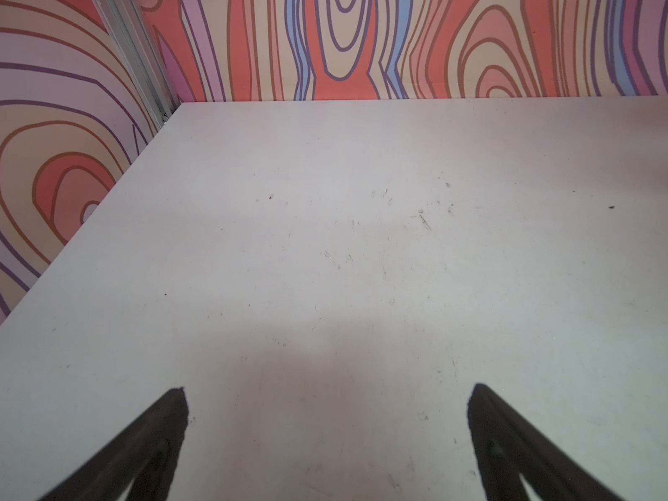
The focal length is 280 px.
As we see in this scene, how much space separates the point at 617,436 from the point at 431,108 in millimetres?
324

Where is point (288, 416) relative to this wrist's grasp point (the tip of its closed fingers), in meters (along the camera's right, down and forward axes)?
(-0.020, 0.036, 0.060)

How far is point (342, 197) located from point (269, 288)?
0.353 ft

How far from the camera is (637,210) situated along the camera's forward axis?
24.0 centimetres

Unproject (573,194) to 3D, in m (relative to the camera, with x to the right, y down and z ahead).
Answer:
(0.207, -0.046, 0.253)

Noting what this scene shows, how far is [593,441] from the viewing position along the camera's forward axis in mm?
147

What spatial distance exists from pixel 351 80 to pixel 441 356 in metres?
0.361

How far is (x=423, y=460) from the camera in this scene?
0.142 metres

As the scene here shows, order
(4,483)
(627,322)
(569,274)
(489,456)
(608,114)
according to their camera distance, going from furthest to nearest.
(608,114)
(569,274)
(627,322)
(4,483)
(489,456)

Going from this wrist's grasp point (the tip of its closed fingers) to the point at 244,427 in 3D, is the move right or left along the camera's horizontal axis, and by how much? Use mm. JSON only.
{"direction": "left", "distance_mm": 43}

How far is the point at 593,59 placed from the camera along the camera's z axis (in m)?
0.362

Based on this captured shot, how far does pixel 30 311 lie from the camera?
0.195m

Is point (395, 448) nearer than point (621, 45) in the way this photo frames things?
Yes

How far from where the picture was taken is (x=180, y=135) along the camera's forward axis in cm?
33.5

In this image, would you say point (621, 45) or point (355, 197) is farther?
point (621, 45)

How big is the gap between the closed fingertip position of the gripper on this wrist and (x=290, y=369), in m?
0.079

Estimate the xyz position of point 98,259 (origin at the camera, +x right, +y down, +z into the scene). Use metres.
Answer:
(-0.197, 0.007, 0.224)

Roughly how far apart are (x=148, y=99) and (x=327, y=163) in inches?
12.10

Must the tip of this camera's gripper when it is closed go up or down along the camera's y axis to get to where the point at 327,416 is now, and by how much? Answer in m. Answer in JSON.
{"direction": "down", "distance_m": 0.035}

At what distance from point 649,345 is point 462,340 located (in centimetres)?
10.6

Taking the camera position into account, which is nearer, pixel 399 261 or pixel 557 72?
pixel 399 261

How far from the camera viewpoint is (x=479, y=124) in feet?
1.073

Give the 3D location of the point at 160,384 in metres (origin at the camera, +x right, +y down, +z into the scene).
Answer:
(-0.105, 0.076, 0.165)

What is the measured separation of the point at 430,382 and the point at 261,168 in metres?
0.238

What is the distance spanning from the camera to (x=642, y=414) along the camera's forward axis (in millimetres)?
153

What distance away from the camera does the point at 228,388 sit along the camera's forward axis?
163mm

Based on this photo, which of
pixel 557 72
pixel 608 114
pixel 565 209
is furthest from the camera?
pixel 557 72
